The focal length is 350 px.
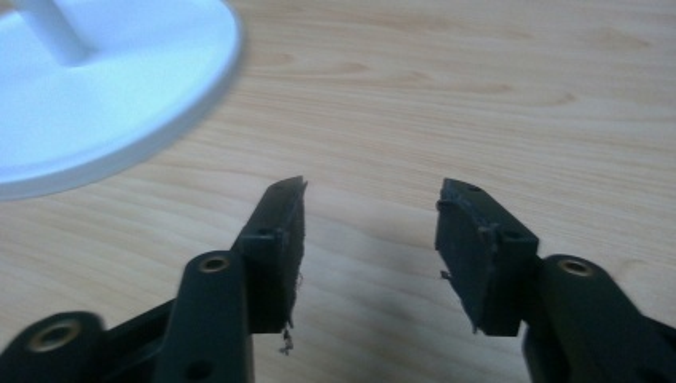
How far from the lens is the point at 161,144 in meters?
0.182

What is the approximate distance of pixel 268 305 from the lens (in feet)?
0.250

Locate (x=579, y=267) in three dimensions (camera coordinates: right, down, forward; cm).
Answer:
(4.9, 1.5, 6.9)

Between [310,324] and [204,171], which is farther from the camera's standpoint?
[204,171]

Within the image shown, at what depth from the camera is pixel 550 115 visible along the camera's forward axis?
182mm

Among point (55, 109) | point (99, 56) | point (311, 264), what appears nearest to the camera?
point (311, 264)

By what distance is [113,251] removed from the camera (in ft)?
0.493

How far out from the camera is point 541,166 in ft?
0.534

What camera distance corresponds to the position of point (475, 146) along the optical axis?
17.3 centimetres

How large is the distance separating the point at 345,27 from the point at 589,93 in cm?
15.9

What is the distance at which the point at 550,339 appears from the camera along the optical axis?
64 mm

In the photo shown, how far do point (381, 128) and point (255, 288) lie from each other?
0.129 metres

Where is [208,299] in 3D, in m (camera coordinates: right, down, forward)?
(-0.023, 0.019, 0.061)

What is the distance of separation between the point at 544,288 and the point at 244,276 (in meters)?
0.058

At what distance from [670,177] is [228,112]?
220 mm

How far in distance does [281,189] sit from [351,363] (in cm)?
6.7

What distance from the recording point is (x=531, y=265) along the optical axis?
7.2cm

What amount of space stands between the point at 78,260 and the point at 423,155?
6.42 inches

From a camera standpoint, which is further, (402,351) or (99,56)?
(99,56)

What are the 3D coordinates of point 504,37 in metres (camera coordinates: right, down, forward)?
(0.112, -0.103, 0.228)

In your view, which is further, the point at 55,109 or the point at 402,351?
the point at 55,109

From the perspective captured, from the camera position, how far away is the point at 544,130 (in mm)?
176

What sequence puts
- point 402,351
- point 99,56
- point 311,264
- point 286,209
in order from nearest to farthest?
point 286,209
point 402,351
point 311,264
point 99,56
